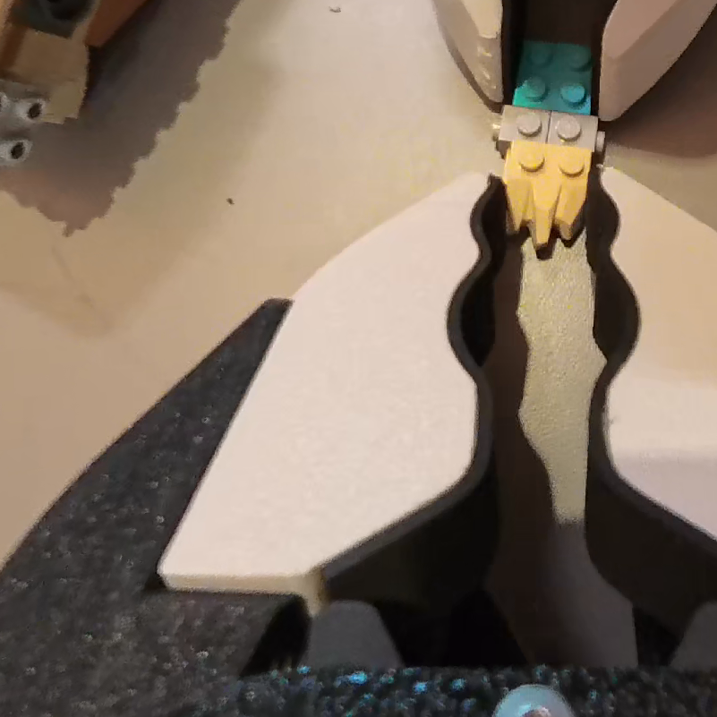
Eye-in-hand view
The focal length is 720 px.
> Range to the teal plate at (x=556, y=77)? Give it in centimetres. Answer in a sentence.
It's about 13.7 cm away.
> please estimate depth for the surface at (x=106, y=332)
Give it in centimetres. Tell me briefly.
Roughly 16.3 cm from the viewpoint.
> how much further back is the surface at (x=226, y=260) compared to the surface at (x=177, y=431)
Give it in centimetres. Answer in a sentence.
I'd say 7.3 cm.
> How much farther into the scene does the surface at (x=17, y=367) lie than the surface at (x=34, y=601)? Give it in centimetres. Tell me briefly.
9.3 cm, approximately.
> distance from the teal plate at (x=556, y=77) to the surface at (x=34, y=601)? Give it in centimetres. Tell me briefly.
Around 11.9 cm.
